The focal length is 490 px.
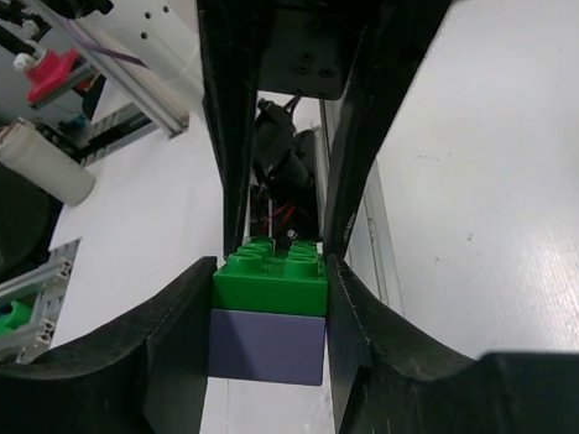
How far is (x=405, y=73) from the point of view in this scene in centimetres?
15.2

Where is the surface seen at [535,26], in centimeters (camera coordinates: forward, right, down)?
(61.4, 31.7, -24.6)

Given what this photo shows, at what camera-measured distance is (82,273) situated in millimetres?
847

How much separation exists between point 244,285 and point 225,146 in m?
0.052

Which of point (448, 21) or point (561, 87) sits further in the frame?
point (448, 21)

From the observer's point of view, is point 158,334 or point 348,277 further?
point 348,277

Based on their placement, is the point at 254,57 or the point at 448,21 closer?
the point at 254,57

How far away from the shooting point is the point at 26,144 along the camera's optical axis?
877mm

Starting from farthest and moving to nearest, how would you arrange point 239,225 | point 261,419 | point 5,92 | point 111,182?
point 5,92
point 111,182
point 261,419
point 239,225

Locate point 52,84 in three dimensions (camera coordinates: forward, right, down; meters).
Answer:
(1.406, -0.697, -0.389)

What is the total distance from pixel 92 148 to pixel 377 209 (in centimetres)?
80.0

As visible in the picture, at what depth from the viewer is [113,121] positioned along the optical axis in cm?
112.3

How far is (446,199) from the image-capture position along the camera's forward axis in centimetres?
54.7

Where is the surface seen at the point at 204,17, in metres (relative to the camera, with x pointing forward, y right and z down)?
(0.142, -0.025, -0.059)

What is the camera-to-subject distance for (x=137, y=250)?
80.0 cm

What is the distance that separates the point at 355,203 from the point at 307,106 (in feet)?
2.025

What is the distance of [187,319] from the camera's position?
0.102 m

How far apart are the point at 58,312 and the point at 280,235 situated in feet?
1.478

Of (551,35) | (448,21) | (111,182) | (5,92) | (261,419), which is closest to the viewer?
(261,419)

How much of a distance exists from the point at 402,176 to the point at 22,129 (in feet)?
2.286

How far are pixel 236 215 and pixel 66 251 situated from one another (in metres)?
0.850

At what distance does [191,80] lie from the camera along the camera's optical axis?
1.624ft

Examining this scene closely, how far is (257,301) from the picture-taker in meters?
0.131
